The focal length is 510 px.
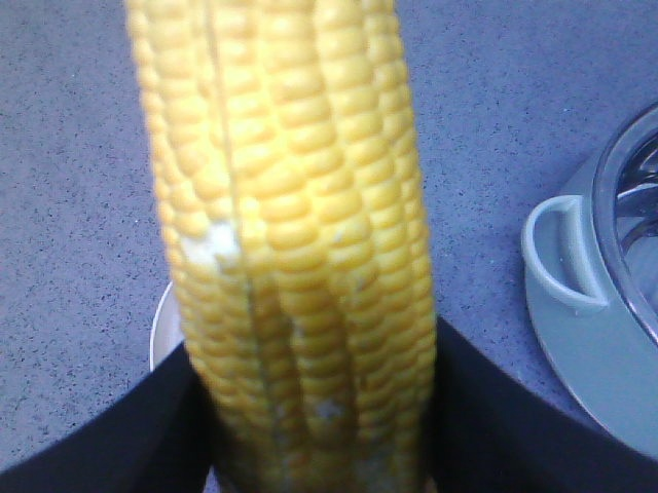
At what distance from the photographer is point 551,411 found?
0.250 feet

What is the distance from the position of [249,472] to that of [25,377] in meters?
0.375

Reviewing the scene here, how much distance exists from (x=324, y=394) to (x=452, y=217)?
0.375 meters

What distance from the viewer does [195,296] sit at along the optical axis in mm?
84

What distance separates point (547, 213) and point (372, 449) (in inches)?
10.89

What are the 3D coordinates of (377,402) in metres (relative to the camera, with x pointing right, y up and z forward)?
(0.010, -0.030, 0.089)

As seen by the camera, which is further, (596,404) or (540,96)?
(540,96)

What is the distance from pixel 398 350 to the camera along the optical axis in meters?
0.087

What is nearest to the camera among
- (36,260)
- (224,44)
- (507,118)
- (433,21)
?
(224,44)

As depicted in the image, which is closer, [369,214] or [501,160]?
[369,214]

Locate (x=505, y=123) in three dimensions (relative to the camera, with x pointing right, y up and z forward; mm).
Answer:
(179, 100, 488)

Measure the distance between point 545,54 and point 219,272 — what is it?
0.547 m

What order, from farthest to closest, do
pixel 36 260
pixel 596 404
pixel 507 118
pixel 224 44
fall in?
pixel 507 118
pixel 36 260
pixel 596 404
pixel 224 44

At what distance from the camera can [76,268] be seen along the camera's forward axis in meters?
0.437

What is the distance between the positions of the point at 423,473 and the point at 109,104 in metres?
0.500

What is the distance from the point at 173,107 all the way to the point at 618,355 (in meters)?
0.301

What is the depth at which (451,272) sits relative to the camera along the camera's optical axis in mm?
418

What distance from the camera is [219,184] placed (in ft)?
0.246

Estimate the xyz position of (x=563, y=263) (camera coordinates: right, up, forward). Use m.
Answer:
(0.151, -0.022, 0.315)

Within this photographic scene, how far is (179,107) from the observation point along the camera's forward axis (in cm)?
7.5

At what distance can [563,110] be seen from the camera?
0.495m

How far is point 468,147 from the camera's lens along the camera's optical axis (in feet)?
1.559

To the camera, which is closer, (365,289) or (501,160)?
(365,289)
